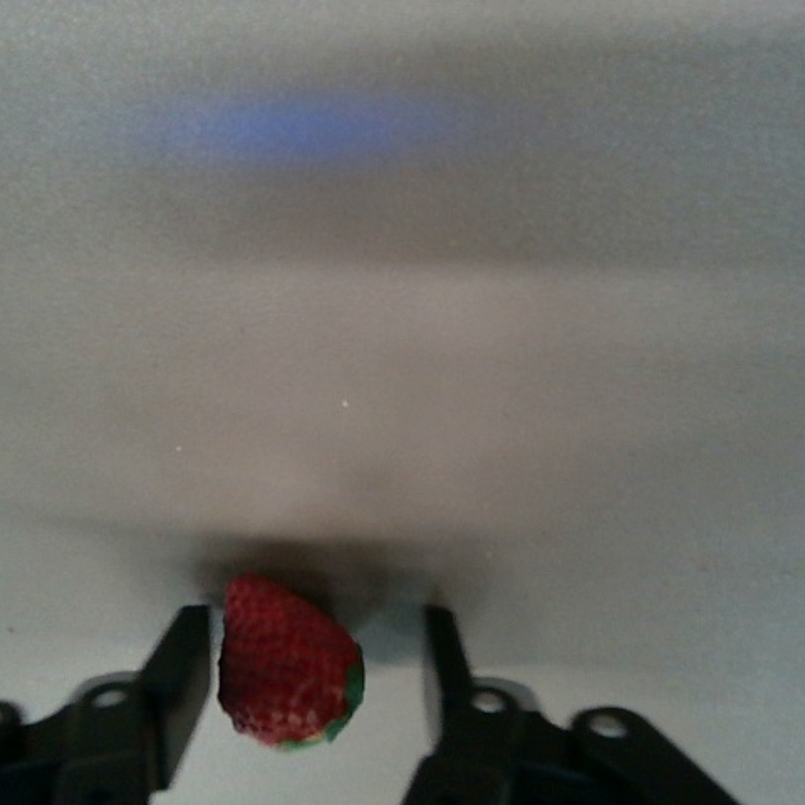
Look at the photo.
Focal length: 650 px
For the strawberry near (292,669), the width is 30mm.
